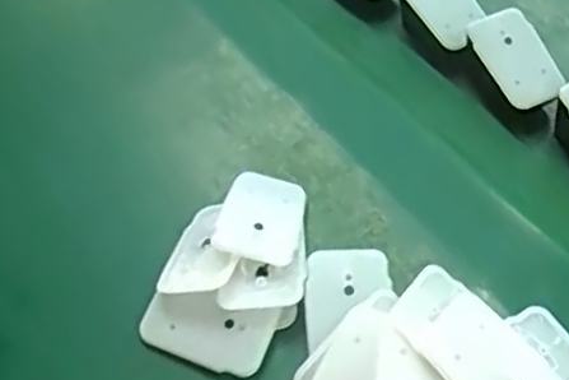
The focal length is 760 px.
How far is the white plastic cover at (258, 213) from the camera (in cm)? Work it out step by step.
Endpoints: (221, 206), (302, 229)
Real span ≈ 4.7 cm
Span in pixels = √((302 - 221)² + (229 - 206)²) = 84 px
Distance = focal length × real span / span in pixels = 760 × 4.7 / 84 = 42.5 cm
